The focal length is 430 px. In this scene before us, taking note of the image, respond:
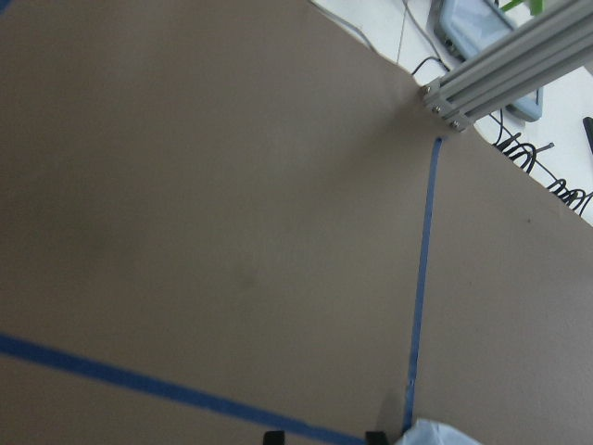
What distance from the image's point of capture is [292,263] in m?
0.339

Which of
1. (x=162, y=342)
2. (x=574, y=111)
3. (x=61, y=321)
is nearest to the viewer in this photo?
(x=61, y=321)

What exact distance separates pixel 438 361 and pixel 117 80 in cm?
35.8

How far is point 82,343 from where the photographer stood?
0.245 m

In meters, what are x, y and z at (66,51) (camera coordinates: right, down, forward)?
(-0.154, -0.116, 0.287)

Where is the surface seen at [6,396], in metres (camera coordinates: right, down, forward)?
(-0.149, 0.088, 0.219)

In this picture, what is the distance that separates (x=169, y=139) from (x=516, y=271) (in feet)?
1.404

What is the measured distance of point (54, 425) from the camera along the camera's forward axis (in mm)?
226

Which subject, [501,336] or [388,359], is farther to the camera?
[501,336]

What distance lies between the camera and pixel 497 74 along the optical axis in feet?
1.447

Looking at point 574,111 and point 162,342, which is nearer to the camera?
point 162,342

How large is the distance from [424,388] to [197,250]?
9.33 inches

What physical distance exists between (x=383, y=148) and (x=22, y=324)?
342mm

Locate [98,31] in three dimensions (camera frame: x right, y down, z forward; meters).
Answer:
(-0.140, -0.137, 0.304)

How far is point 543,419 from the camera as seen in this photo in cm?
46.7

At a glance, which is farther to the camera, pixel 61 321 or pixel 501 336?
pixel 501 336

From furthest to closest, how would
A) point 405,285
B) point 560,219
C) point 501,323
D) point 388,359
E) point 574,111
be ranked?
point 574,111 > point 560,219 > point 501,323 > point 405,285 > point 388,359

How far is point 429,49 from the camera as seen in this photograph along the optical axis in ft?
2.460

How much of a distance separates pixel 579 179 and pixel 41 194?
1.050 m

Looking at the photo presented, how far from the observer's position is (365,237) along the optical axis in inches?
15.41

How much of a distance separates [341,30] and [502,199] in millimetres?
289

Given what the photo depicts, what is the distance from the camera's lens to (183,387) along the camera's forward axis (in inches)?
10.56

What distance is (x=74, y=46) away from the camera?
291 millimetres
